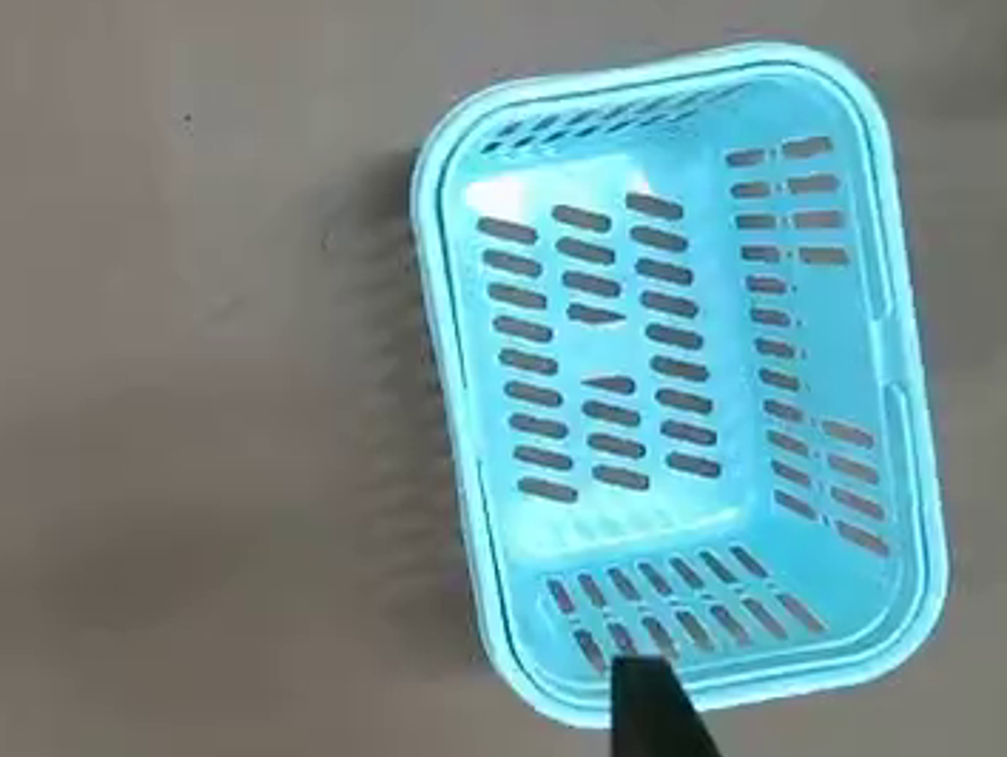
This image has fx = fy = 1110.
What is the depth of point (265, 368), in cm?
60.0
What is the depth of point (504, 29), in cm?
59.4
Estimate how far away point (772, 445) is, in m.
0.591
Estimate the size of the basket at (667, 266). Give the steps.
Physical size: about 28.1 cm
Edge pixels: (633, 69), (735, 701)
Apparent size = sqrt((735 - 633)^2 + (701 - 69)^2) = 640 px
